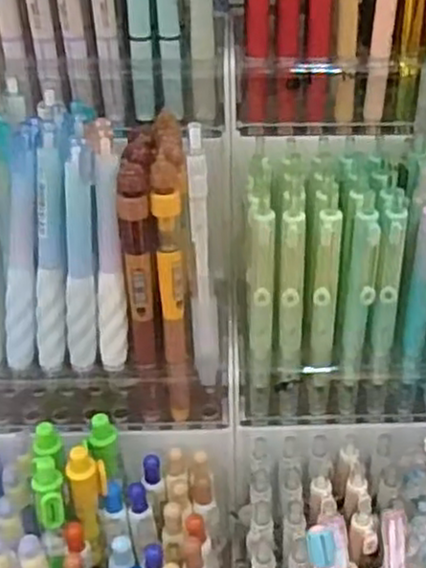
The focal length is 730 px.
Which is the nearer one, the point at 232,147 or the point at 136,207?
the point at 136,207

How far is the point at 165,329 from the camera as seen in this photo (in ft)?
1.207

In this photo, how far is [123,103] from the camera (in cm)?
38.5

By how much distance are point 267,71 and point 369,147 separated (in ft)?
0.216

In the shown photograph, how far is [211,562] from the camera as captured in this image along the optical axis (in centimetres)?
36.5

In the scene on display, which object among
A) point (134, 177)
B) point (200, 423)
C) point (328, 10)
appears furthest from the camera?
point (200, 423)

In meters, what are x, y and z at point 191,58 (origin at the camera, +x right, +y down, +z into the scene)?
(-0.011, -0.115, 0.371)

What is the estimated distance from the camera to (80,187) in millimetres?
323

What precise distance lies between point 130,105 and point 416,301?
18.0 centimetres

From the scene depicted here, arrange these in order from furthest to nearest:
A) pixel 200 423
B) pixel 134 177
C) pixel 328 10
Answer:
pixel 200 423, pixel 328 10, pixel 134 177

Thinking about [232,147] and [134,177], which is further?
[232,147]

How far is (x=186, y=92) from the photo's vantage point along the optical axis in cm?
38.1

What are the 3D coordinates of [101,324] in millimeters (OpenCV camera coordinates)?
(-55, 20, 369)

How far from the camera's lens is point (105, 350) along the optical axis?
37.7 centimetres

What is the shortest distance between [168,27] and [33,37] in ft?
0.221

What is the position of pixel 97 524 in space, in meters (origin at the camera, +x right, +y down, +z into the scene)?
(-0.059, 0.123, 0.386)

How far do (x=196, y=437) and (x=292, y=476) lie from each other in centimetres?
5.8

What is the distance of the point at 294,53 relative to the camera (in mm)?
369

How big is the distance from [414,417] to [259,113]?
7.32 inches

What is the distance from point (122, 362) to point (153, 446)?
5.1cm

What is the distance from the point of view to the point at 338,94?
0.381 m

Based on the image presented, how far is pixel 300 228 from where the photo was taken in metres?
0.327

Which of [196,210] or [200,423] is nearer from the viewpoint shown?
[196,210]
